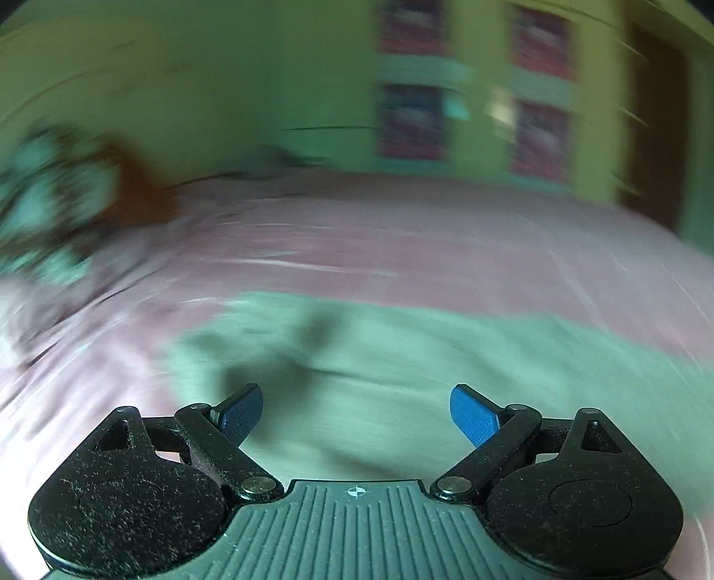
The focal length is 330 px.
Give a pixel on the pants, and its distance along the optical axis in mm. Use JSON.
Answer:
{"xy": [402, 357], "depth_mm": 279}

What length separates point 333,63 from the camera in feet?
5.333

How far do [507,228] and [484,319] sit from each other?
0.418 meters

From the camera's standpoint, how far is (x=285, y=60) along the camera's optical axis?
1622 millimetres

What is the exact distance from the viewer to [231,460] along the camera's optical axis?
71 millimetres

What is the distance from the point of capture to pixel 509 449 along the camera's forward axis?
75mm

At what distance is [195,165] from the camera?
1.068 meters

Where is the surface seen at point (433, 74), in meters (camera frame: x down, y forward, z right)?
(-1.449, 1.593, 0.431)

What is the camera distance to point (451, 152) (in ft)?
5.963

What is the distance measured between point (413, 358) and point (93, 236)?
61.0 centimetres

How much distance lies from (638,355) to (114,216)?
34.32 inches

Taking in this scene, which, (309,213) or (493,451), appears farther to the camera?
(309,213)

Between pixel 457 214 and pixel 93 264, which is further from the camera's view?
pixel 457 214

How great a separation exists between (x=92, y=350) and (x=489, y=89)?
7.200 ft

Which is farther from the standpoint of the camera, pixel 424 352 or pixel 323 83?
pixel 323 83

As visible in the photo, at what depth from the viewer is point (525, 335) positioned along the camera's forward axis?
298mm

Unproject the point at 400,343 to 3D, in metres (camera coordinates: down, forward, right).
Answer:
(0.025, 0.297, 0.035)

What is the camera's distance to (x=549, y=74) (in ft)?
4.698
